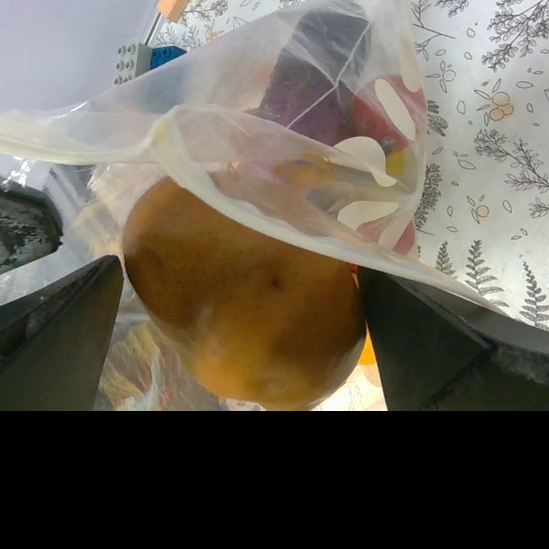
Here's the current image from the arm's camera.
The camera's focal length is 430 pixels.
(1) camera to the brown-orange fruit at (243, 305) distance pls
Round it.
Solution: around 12 cm
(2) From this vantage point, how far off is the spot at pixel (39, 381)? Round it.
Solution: around 9 cm
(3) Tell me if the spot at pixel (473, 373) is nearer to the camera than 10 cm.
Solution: yes
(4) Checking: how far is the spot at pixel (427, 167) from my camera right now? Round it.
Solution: around 30 cm
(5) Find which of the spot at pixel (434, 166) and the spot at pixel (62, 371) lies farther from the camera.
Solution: the spot at pixel (434, 166)
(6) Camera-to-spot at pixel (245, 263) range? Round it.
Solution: around 12 cm
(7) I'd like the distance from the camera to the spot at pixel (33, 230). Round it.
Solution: around 11 cm
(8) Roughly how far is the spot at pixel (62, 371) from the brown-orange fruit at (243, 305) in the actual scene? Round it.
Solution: around 5 cm
